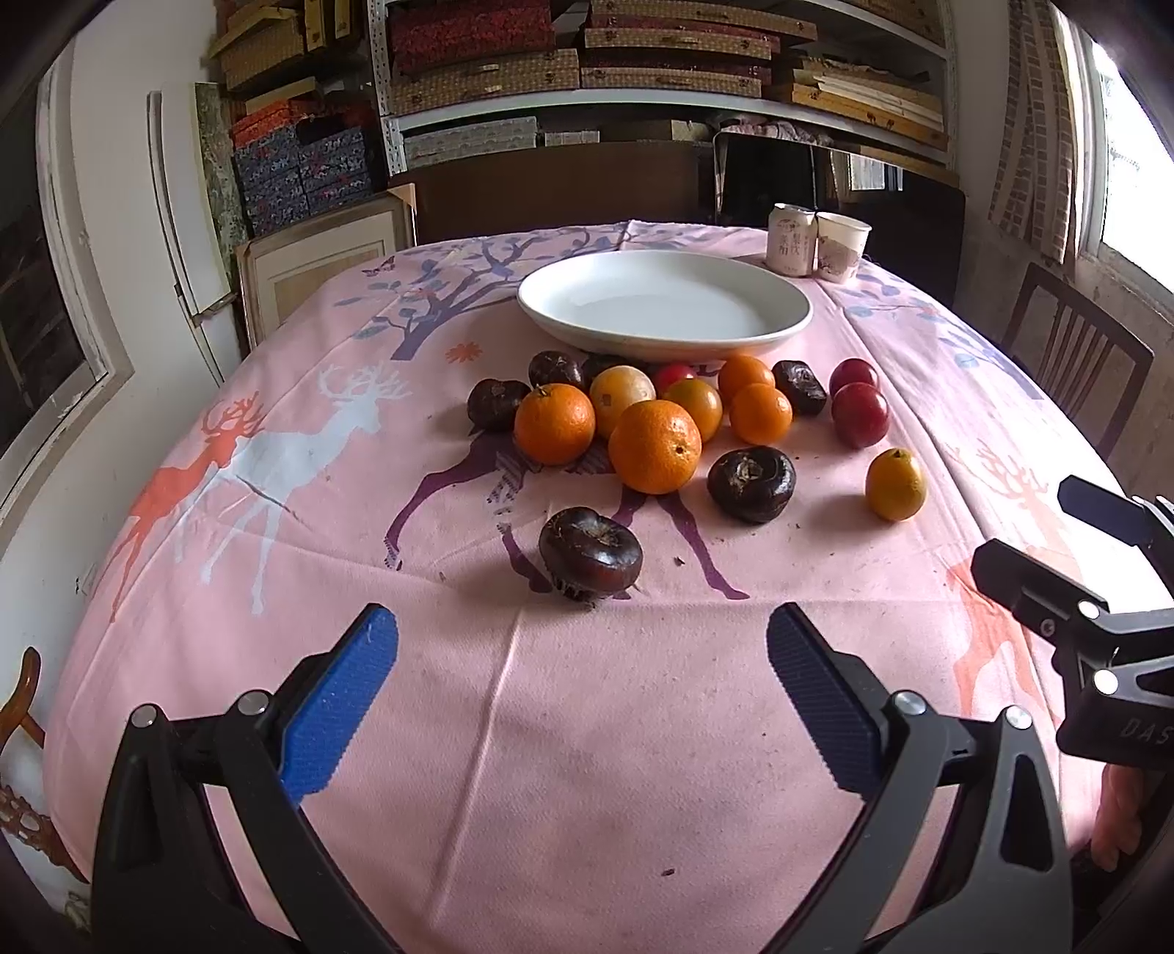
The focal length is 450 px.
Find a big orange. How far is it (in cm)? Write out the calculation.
Position in the image: (654, 448)
Opposite edges: (638, 491), (673, 402)
Span in the image = sqrt((673 - 638)^2 + (491 - 402)^2) = 96 px
Physical span ≈ 4.6 cm
Depth = focal length * physical span / span in the image = 450 * 4.6 / 96 = 21.6 cm
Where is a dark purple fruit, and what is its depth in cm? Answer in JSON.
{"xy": [495, 398], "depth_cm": 27.4}
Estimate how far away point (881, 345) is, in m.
0.346
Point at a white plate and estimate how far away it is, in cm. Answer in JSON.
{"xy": [650, 306], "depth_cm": 39.6}
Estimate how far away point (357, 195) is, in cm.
109.2
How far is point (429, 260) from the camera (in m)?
0.588
